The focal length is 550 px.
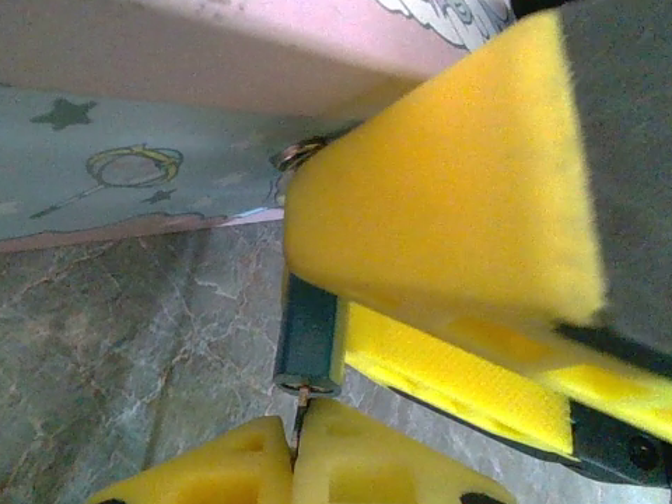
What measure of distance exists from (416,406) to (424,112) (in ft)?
0.471

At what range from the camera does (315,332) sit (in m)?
0.086

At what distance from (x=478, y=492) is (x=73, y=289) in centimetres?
8.0

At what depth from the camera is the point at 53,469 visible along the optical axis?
0.091 m

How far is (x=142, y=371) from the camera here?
111 mm

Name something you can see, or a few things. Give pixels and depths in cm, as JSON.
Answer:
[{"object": "thin metal key", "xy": [301, 417], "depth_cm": 8.7}, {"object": "padlock", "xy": [307, 333], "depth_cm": 8.6}]

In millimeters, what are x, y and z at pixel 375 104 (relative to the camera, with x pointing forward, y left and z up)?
(77, -5, 21)

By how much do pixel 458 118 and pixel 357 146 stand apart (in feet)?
0.047

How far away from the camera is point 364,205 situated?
2.59 inches

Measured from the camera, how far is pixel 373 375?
113 mm

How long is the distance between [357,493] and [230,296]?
7.4 cm

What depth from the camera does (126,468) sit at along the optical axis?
102 mm

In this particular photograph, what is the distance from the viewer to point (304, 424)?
0.084 metres

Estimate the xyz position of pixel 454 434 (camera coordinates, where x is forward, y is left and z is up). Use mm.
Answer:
(203, -42, -65)

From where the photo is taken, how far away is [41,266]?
0.100m

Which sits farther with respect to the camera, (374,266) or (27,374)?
(27,374)

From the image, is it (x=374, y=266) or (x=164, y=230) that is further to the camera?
(x=164, y=230)

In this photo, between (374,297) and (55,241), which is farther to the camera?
(55,241)
